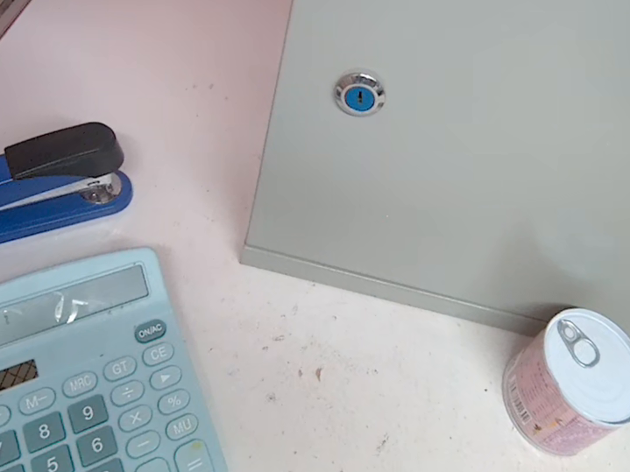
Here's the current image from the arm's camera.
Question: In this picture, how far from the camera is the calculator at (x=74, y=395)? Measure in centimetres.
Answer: 34 centimetres

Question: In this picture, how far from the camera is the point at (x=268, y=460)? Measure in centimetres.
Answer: 37 centimetres

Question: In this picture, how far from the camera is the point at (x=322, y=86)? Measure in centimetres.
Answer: 30 centimetres

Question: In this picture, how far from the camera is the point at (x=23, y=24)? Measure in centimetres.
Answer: 52 centimetres

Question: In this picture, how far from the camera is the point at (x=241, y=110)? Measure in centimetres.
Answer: 52 centimetres

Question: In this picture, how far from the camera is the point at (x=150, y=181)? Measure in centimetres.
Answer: 46 centimetres

